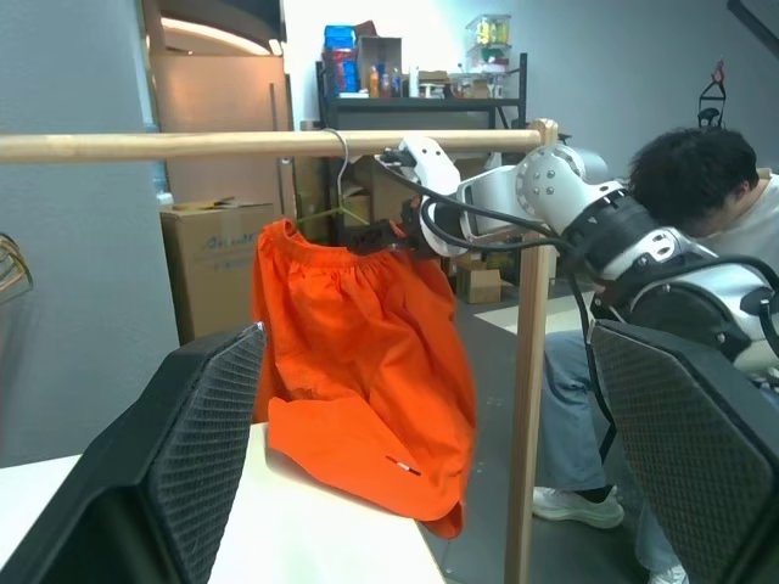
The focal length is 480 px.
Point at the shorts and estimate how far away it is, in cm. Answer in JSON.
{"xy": [359, 364], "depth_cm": 52.9}
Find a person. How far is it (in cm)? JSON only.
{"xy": [691, 180], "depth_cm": 86.9}
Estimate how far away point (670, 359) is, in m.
0.077
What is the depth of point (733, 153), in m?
0.876
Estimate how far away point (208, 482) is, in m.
0.073
